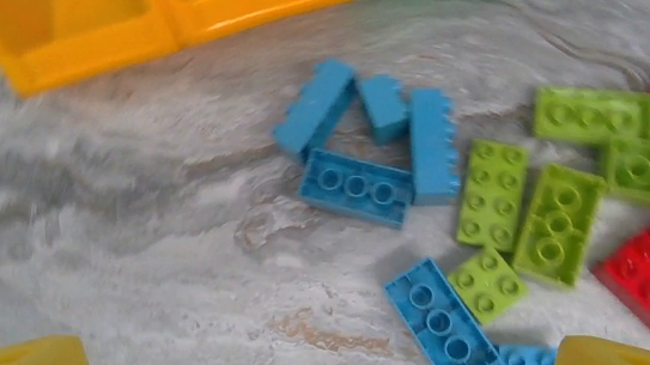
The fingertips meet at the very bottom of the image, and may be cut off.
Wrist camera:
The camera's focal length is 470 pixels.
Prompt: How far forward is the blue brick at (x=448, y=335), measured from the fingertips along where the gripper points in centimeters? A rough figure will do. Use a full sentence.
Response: Along the gripper's pointing direction, the blue brick at (x=448, y=335) lies ahead of the fingertips by 12 centimetres.

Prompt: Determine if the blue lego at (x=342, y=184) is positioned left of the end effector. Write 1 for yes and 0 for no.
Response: 0

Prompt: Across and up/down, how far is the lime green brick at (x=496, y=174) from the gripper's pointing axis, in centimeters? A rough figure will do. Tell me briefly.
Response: Shift 11 centimetres to the right and 4 centimetres down.

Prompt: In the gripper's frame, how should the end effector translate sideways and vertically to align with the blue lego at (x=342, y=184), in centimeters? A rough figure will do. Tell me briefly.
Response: Go 1 centimetre to the right and 5 centimetres down.

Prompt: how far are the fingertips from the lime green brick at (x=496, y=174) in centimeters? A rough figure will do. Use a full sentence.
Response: From the end effector fingertips to the lime green brick at (x=496, y=174) it is 22 centimetres.

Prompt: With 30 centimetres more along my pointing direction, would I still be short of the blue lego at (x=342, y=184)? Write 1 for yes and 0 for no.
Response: 0

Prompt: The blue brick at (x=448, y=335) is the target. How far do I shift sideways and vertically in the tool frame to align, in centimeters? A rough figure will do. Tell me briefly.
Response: Go 7 centimetres to the right and 11 centimetres down.

